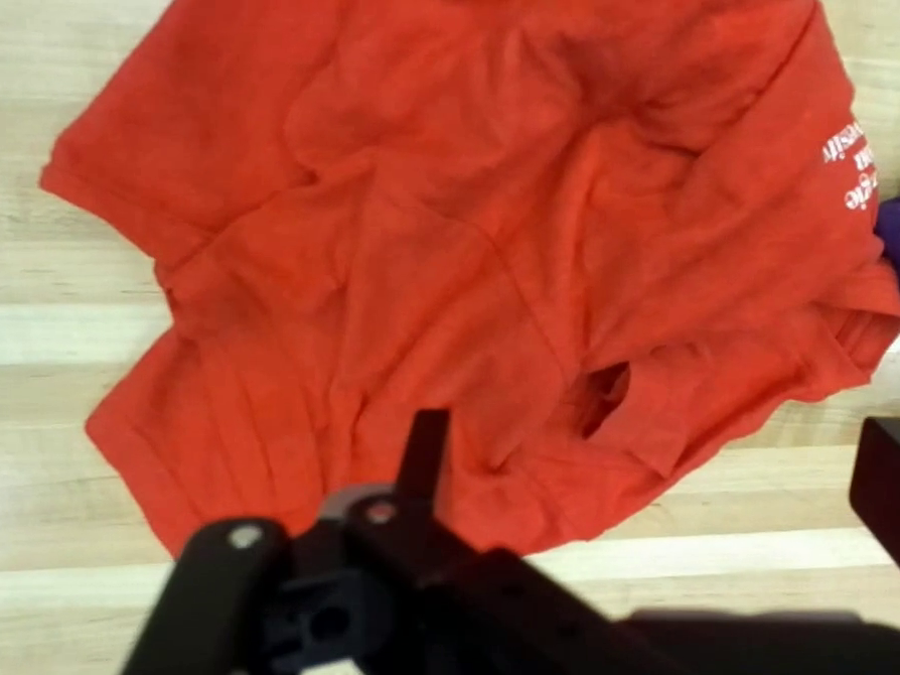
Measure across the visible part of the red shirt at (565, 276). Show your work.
True size ≈ 30.0 cm
Edge pixels: (156, 278), (893, 276)
Size in pixels = √((893 - 156)² + (278 - 276)²) = 737 px
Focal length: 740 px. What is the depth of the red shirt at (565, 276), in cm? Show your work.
Depth = focal length × true size / size in pixels = 740 × 30.0 / 737 = 30.1 cm
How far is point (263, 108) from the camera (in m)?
0.271
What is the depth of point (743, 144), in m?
0.251
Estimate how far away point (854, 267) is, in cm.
28.6
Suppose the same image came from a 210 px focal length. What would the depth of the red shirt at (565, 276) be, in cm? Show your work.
Depth = focal length × true size / size in pixels = 210 × 30.0 / 737 = 8.5 cm
